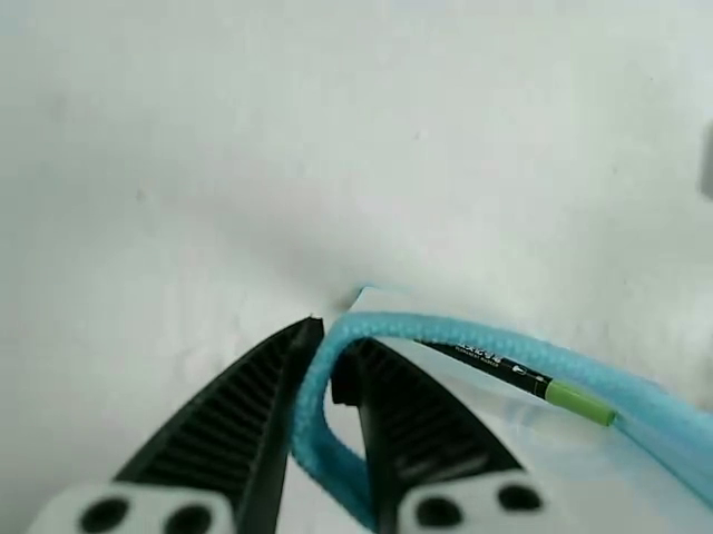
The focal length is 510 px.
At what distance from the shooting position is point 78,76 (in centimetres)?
26.7

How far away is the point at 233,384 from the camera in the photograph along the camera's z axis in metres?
0.107

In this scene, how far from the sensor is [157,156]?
270 millimetres

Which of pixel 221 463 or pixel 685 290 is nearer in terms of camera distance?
pixel 221 463

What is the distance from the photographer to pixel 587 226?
288mm

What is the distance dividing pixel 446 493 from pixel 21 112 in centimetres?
28.6

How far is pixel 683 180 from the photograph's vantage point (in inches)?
11.50

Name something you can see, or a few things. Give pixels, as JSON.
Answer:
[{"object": "clear pouch", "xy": [446, 334]}, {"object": "green band", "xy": [544, 356]}]

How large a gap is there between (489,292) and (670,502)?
0.534 ft

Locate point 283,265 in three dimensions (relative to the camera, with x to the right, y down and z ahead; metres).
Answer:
(-0.033, 0.003, 0.275)

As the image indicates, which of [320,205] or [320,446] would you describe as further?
[320,205]

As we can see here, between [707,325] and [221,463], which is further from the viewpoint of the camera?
[707,325]

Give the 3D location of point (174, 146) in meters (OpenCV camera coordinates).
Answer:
(-0.091, -0.061, 0.271)

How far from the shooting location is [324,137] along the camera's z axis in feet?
0.907

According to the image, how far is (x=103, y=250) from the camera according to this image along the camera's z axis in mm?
268

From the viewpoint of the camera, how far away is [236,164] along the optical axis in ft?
0.896

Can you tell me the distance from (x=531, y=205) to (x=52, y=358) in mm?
272

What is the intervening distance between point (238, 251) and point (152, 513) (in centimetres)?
20.8
